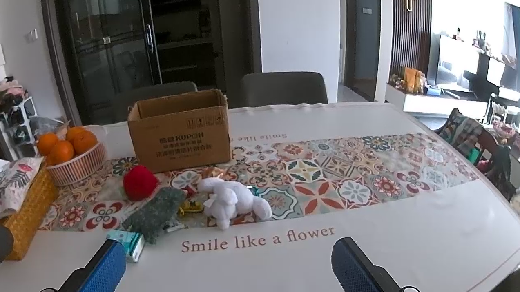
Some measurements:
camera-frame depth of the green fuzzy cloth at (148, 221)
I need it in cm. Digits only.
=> 43.4
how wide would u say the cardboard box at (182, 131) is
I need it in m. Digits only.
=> 0.228
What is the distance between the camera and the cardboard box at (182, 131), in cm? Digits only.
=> 56.9
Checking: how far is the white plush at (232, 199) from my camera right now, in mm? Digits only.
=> 437
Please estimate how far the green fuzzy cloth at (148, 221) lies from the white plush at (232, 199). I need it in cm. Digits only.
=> 15.8
